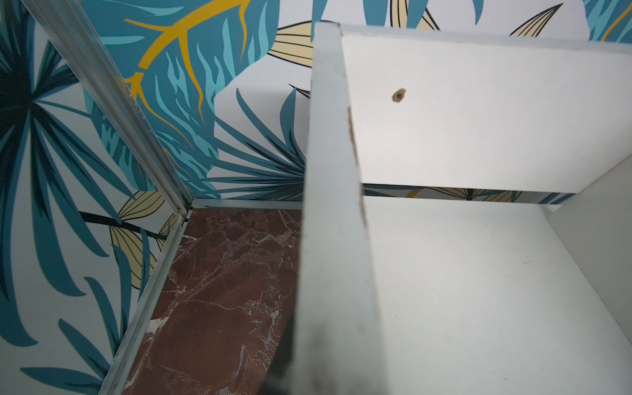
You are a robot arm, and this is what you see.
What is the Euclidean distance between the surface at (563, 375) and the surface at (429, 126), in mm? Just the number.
148
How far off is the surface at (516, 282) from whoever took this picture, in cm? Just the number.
15.0
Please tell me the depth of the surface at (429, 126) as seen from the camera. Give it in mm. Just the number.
122
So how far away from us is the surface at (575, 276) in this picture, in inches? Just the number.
6.1
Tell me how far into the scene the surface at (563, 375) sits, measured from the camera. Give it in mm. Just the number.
121
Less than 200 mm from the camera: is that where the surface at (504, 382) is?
yes
